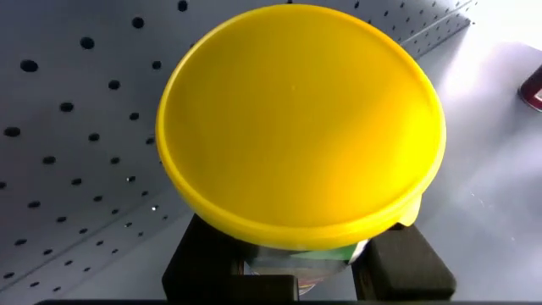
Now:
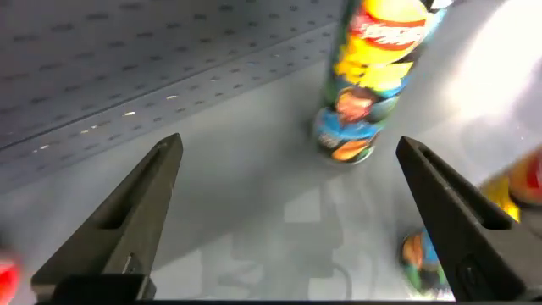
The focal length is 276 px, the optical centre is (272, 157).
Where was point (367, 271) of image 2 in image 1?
out of view
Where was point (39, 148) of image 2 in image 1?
out of view
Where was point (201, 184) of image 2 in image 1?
out of view
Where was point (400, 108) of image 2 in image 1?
hidden
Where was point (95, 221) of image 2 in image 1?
on the gripper
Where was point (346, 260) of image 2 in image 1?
out of view
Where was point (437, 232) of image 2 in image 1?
on the gripper
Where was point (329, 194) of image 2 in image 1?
out of view
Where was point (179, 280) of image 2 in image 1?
out of view
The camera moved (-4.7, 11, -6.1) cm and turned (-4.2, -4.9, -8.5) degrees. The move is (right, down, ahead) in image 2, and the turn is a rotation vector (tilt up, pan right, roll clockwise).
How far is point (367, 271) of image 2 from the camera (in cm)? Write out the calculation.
In image 1: out of view, so can't triangulate
Estimated depth ≈ 23.6 cm
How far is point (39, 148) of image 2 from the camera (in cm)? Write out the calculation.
In image 1: out of view, so can't triangulate
Estimated depth ≈ 28.5 cm
